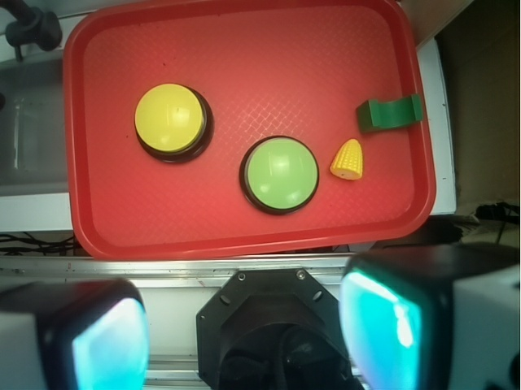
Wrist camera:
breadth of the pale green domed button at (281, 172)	8.1 cm.
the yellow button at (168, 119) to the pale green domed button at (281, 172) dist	12.5 cm.
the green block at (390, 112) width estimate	3.2 cm.
